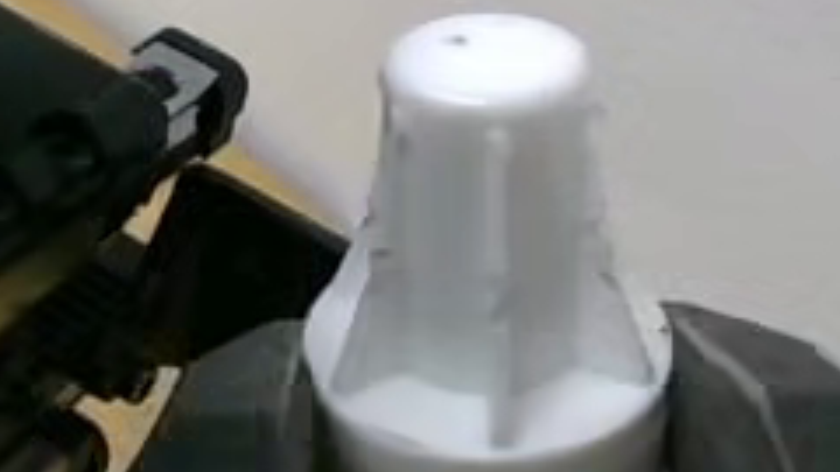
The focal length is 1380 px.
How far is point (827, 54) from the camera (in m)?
0.254
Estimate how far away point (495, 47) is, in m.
0.087
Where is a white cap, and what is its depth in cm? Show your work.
Location: (488, 358)
Edges: (306, 356), (661, 321)
Size in the image = sqrt((661 - 306)^2 + (356 - 321)^2) = 357 px
True size ≈ 2.4 cm
Distance from the camera = focal length * true size / size in the image = 1380 * 2.4 / 357 = 9.3 cm
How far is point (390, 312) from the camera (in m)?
0.091
